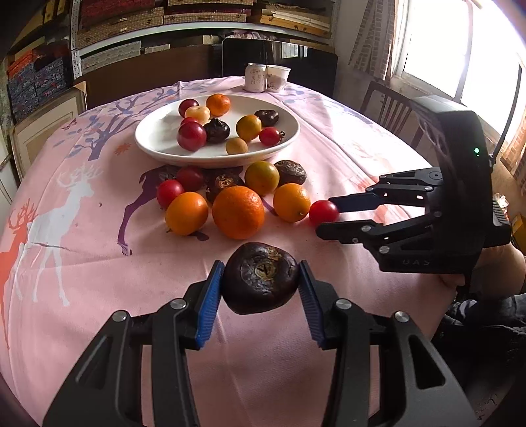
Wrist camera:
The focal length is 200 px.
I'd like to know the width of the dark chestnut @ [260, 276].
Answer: 4.2 cm
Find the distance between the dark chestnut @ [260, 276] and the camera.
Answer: 10.8 cm
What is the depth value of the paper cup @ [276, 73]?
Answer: 48.9 cm
